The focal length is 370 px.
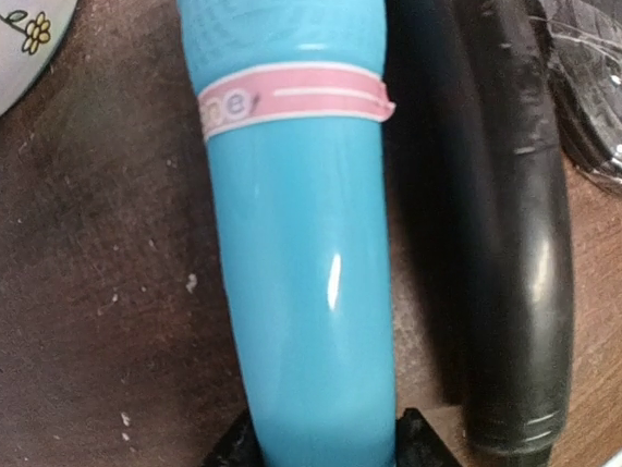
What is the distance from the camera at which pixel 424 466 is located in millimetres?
64

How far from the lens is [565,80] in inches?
3.38

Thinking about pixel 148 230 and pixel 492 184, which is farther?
pixel 148 230

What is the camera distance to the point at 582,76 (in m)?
0.083

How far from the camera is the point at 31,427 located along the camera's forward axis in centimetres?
9.0

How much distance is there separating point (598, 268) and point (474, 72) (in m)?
0.093

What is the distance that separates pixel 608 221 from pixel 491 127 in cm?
8.3

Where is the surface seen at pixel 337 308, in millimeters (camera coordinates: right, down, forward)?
(4, 12, 60)

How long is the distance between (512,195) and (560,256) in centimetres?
1.8

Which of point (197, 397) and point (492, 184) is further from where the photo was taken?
point (197, 397)

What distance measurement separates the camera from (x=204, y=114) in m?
0.062

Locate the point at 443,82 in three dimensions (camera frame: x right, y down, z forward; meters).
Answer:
(0.027, -0.031, 0.067)

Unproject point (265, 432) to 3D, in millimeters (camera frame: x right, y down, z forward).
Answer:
(-10, 41, 67)

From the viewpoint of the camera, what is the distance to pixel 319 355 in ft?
0.199

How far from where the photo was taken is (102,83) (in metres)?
0.089

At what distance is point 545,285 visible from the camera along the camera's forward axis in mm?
67

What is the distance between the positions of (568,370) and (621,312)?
69mm

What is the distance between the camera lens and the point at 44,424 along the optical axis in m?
0.091

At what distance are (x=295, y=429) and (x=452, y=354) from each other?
0.058 m

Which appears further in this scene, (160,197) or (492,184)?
(160,197)
